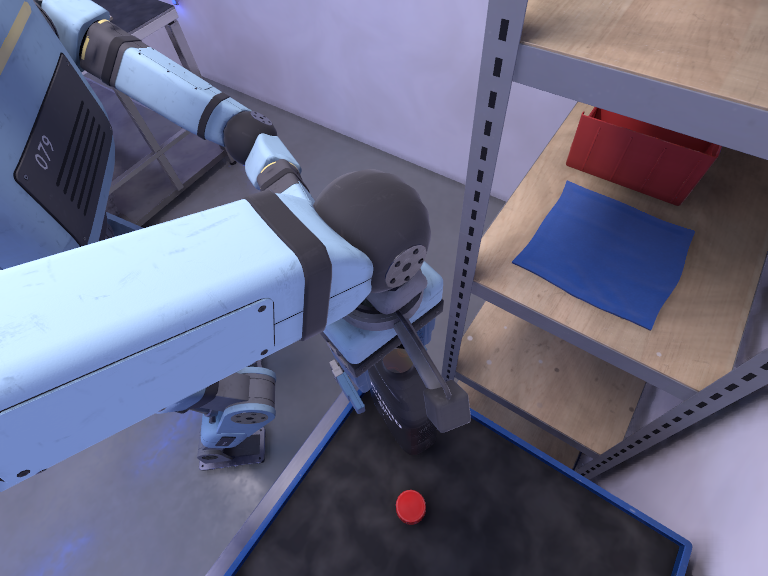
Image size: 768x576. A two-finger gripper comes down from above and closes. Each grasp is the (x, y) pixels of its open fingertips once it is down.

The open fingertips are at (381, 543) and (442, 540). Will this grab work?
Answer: No

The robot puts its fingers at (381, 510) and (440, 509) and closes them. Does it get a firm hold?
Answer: Yes

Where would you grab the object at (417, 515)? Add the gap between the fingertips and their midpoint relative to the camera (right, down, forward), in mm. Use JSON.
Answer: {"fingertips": [[389, 509], [432, 507]], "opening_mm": 57, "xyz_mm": [35, 290, 585]}

